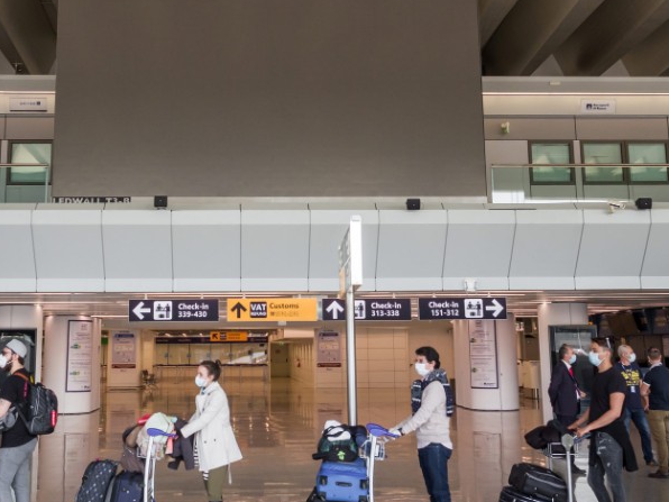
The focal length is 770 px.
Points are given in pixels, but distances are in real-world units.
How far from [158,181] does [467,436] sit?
7.89m

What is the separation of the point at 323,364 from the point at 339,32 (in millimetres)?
19422

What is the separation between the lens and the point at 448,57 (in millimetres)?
15629

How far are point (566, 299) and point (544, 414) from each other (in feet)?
9.34

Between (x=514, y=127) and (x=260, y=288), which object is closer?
(x=260, y=288)

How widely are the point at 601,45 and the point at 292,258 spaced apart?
34.0 feet

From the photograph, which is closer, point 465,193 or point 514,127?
point 465,193

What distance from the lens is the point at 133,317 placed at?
15695 millimetres

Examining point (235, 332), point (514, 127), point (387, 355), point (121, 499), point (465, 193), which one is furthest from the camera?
point (235, 332)

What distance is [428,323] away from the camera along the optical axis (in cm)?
3335

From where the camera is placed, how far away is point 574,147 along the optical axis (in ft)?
59.4

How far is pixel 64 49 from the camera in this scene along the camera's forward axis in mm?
15334

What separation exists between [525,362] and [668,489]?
62.1 feet

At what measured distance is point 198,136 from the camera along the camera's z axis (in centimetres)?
1526

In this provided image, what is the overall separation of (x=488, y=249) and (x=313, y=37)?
557cm

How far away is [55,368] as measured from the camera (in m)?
21.9

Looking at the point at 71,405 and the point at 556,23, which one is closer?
the point at 556,23

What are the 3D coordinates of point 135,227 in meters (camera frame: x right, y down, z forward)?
(-3.85, -0.46, 14.96)

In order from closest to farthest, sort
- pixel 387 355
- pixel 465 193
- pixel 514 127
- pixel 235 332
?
pixel 465 193 → pixel 514 127 → pixel 387 355 → pixel 235 332

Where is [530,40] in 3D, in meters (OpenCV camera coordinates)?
(4.94, -5.28, 19.25)

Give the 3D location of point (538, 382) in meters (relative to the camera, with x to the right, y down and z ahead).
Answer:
(6.66, 4.29, 24.94)

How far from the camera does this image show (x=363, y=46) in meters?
15.6

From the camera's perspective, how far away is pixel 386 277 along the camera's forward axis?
16.1 metres
